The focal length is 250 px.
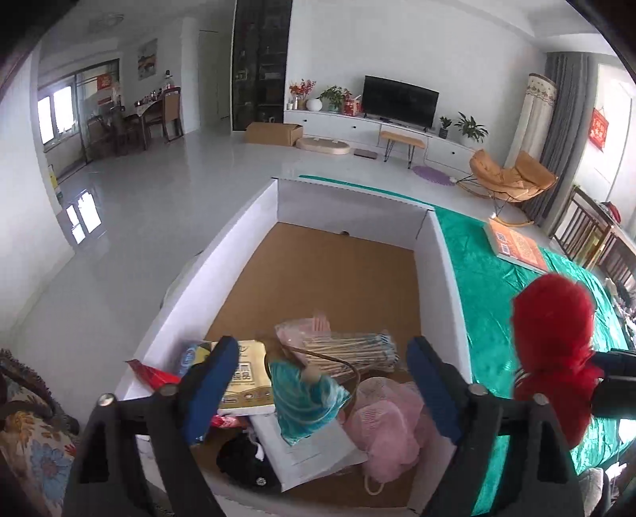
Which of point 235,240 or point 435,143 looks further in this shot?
point 435,143

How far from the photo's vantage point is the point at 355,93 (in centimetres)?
234.5

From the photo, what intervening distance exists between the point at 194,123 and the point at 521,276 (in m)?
4.684

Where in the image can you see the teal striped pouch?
(306,394)

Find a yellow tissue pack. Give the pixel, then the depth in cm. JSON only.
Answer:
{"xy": [247, 378], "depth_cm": 20.3}

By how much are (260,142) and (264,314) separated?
290.9cm

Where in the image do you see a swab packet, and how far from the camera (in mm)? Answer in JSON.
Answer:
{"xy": [350, 350], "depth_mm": 284}

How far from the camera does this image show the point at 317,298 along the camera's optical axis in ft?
1.230

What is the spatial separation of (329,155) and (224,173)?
1.135 m

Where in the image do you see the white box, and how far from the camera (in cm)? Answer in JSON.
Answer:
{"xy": [433, 271], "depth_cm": 34.0}

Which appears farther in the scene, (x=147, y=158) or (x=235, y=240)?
(x=147, y=158)

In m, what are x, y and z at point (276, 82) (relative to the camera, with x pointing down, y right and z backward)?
(-2.419, -0.569, -2.360)

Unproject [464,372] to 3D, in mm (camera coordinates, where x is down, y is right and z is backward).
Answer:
(96, 139, -195)

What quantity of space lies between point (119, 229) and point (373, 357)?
6.819 ft

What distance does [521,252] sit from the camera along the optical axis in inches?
19.92

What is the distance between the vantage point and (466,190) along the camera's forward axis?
2.139 meters

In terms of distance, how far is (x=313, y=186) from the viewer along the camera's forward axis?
1.457 feet

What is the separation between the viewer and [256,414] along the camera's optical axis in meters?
0.196

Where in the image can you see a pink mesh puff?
[386, 422]

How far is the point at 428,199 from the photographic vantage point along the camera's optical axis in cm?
192.8

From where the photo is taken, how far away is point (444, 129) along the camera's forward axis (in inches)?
90.23

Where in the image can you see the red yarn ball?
(553,342)

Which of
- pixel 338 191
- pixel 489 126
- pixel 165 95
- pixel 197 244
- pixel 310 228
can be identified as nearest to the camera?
pixel 338 191
